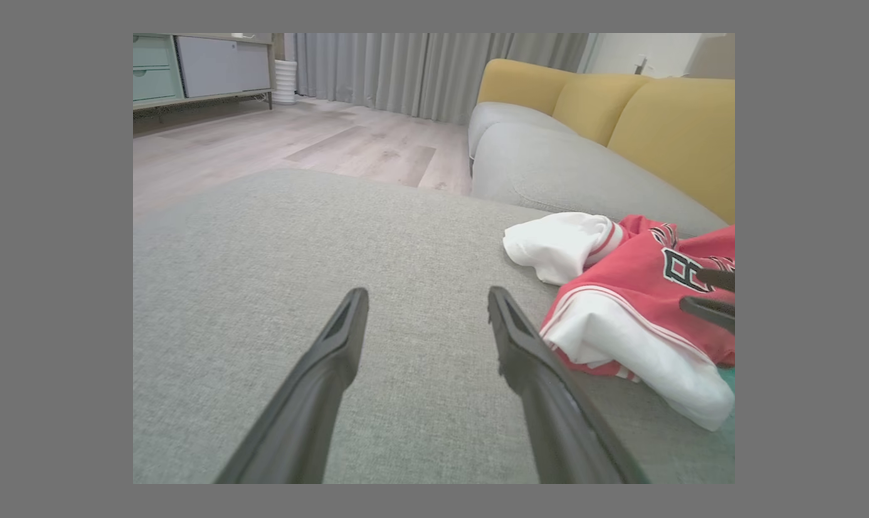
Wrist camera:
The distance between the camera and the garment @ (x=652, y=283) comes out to 221 millimeters.
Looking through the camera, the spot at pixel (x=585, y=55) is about 3033 millimeters away.
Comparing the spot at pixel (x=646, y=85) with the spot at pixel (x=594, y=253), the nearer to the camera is the spot at pixel (x=594, y=253).
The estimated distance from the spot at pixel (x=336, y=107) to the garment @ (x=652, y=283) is 3573 millimeters.
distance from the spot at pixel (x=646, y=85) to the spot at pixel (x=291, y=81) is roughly 2832 millimeters
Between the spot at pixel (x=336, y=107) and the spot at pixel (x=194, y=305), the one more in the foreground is the spot at pixel (x=194, y=305).
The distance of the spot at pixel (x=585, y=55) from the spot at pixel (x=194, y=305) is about 3848 millimeters.
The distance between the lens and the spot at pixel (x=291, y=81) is 2832 millimeters.
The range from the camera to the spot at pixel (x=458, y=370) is 186 millimeters.
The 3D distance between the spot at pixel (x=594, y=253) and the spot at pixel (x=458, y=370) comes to 148 millimeters.
